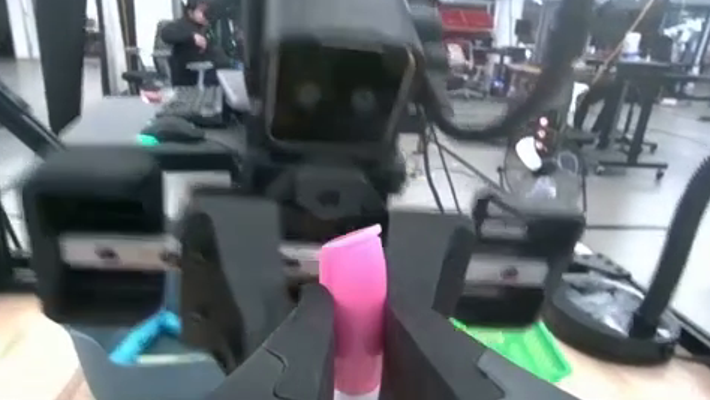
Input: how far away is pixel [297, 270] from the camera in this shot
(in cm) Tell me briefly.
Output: Seen from the camera, pixel [297, 270] lies at a depth of 16.7 cm.
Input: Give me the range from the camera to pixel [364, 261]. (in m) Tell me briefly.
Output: Pixel [364, 261] lies at roughly 0.100 m from the camera.
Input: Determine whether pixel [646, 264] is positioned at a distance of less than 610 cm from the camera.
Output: yes
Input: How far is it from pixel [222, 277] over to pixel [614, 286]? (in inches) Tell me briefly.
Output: Pixel [222, 277] and pixel [614, 286] are 21.6 in apart.
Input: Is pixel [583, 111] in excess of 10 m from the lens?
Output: no
